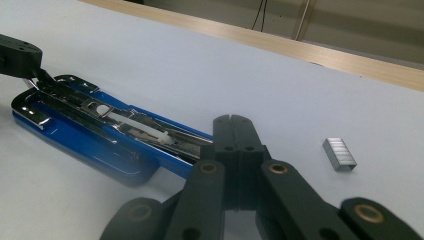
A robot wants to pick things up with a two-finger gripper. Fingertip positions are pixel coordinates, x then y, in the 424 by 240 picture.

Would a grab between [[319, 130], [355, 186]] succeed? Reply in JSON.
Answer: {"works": true}

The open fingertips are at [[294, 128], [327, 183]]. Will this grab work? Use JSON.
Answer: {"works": false, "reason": "misses"}

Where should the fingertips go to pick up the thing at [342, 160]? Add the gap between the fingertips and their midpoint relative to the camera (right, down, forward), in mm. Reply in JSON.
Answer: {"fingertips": [[314, 155], [359, 155]], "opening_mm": 35, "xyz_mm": [93, 26, 161]}

